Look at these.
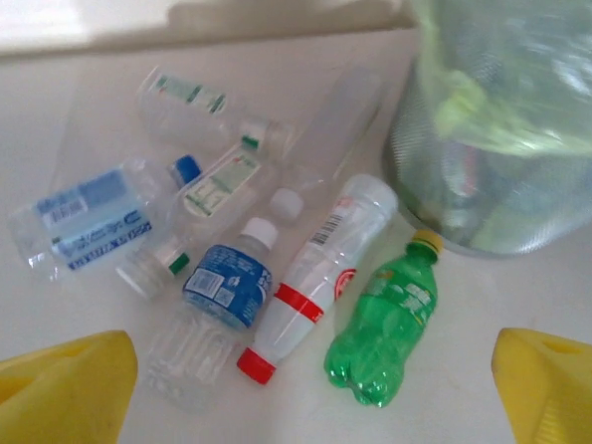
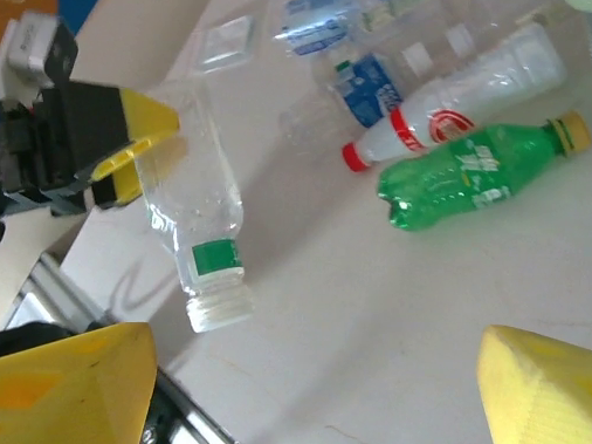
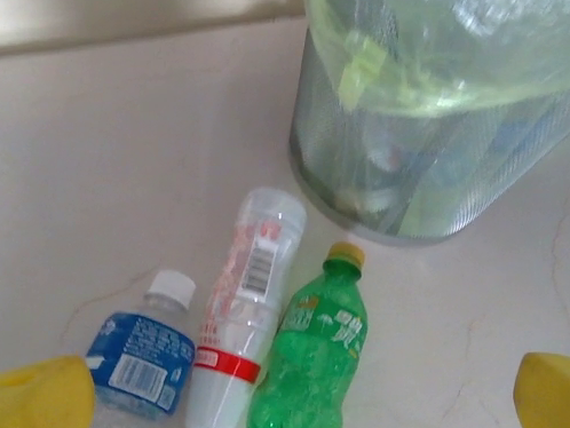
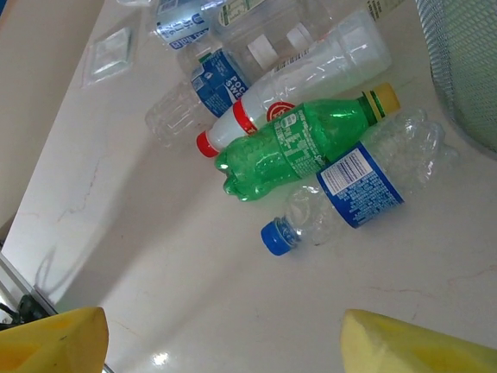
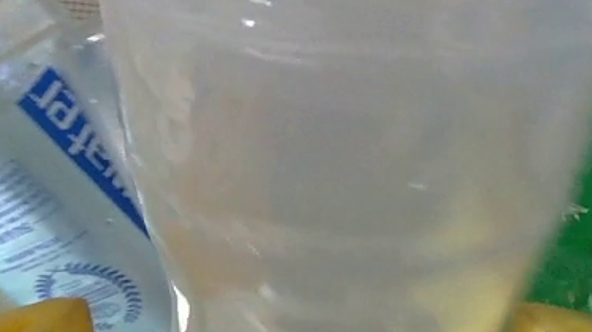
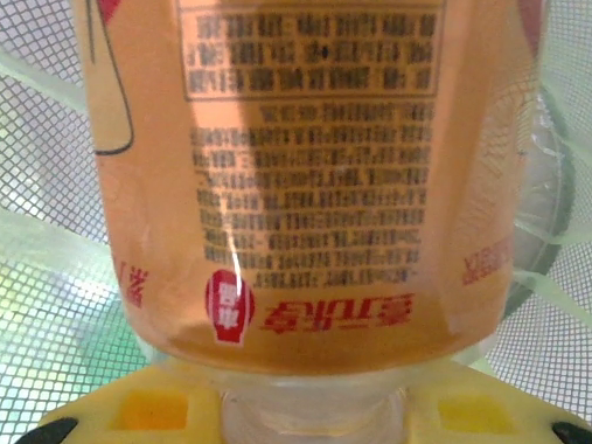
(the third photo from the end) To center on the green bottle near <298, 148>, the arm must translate right.
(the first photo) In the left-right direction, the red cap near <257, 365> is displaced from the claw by 4.2 cm to the left.
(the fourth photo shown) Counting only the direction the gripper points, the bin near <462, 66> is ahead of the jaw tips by 12.0 cm.
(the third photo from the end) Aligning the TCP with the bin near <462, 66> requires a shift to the right.
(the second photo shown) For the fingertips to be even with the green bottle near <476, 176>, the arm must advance 24.2 cm.
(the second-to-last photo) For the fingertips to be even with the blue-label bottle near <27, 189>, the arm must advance 5.7 cm.
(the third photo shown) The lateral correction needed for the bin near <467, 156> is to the right.
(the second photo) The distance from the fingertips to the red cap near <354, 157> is 36.3 cm.
